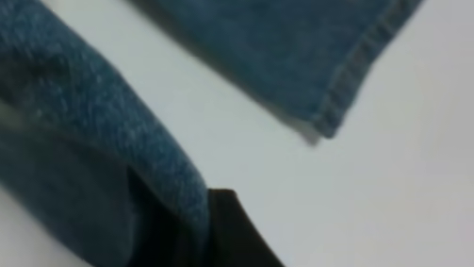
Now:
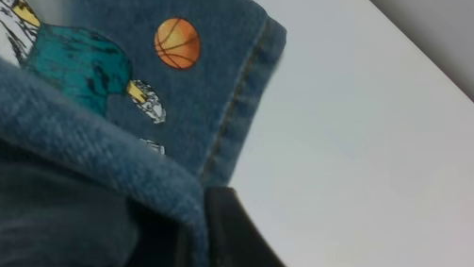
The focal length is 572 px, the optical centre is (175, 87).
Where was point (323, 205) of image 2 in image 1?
[430, 75]
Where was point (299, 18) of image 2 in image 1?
out of view
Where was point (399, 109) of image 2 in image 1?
out of view
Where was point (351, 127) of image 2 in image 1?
out of view
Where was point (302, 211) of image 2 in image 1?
[413, 73]
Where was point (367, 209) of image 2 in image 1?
[458, 95]
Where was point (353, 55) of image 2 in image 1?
out of view
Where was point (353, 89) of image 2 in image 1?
out of view
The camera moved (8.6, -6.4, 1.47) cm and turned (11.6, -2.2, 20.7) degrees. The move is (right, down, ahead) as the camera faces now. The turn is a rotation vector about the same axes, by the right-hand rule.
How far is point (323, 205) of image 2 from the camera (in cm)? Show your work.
In image 1: (430, 75)
Lens distortion: small
With the camera's turn undone = (430, 75) rotated by (-11.6, 2.2, -20.7) degrees = (456, 94)
Shift in x = 456 − 323 = 133 px
Pixels from centre = 456 − 175 = 281 px
Depth = (focal length × move right − pixels from centre × move ahead) ÷ shift = (572 × 8.6 − 281 × 1.47) ÷ 133 = (4919.2 − 413.07) ÷ 133 = 4506.13 ÷ 133 = 33.9 cm
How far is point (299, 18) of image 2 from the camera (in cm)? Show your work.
In image 1: out of view, so can't triangulate
Depth by eye ≈ 35.9 cm
